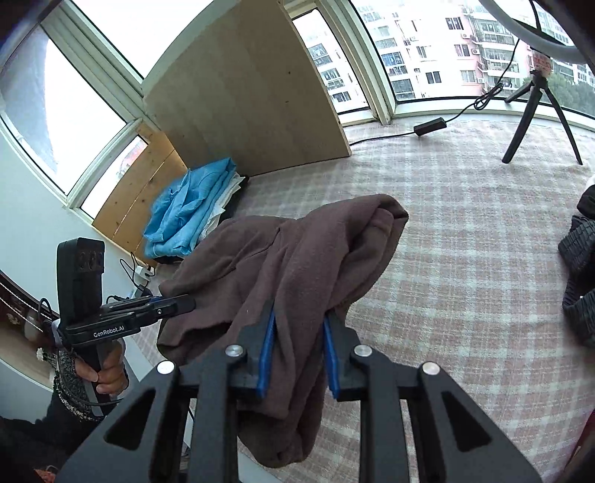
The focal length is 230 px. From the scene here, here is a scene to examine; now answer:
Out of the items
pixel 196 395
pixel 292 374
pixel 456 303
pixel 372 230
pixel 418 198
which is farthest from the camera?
pixel 418 198

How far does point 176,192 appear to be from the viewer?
1.961 feet

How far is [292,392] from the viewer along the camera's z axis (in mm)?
88

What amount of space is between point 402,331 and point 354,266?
16.6cm

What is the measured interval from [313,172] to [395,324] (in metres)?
0.355

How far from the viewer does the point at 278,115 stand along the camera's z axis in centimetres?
40.9

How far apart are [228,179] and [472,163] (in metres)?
0.523

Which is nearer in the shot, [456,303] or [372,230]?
[372,230]

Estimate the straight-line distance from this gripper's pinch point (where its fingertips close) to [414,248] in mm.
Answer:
208

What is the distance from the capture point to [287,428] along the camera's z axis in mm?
86

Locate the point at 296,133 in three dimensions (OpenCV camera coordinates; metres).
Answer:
(-0.001, -0.236, 0.430)

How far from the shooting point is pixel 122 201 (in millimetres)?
565

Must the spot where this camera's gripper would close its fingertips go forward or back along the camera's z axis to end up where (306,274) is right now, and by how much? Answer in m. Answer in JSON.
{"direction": "back", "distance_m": 0.026}

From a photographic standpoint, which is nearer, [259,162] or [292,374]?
[292,374]

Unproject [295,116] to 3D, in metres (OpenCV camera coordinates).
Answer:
(-0.005, -0.259, 0.396)

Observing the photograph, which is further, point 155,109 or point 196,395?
point 155,109

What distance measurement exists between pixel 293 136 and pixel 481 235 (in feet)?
1.291

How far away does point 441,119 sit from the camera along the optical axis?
1.017 ft

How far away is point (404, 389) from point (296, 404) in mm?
54

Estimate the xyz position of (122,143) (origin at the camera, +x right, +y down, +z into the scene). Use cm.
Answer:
(-59.6, -35.4, 54.5)

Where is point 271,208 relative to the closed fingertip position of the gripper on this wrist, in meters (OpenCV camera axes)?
(-0.057, -0.120, 0.350)

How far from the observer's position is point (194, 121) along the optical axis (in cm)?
50.3

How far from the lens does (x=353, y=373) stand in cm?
6.7

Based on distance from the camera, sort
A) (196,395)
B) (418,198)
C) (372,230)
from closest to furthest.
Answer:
(196,395) < (372,230) < (418,198)

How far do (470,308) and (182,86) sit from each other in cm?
72.7

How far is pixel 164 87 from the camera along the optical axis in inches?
17.48

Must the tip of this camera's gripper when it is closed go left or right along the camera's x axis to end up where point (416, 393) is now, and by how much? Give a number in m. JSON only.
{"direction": "right", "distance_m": 0.039}
